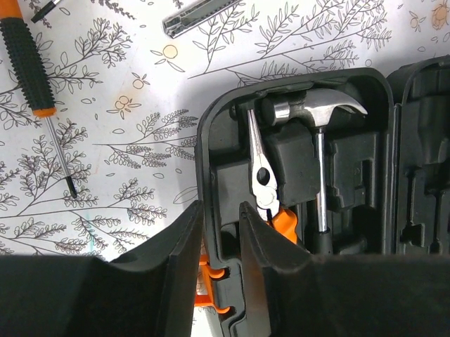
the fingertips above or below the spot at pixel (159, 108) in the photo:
Below.
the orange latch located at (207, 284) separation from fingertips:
7 centimetres.
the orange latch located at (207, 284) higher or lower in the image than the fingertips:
Lower.
